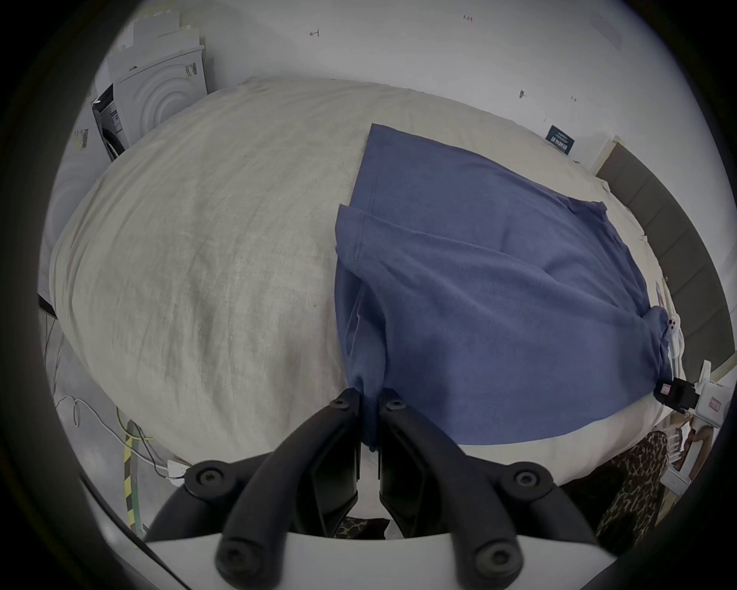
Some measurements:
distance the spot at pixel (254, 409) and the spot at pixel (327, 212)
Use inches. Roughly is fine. ~6 inches
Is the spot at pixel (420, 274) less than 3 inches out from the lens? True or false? False
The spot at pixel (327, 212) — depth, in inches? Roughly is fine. ~7 inches
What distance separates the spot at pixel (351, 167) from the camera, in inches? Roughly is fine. ~8 inches
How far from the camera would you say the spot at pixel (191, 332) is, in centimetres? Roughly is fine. ~11 centimetres
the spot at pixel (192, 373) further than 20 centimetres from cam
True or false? False
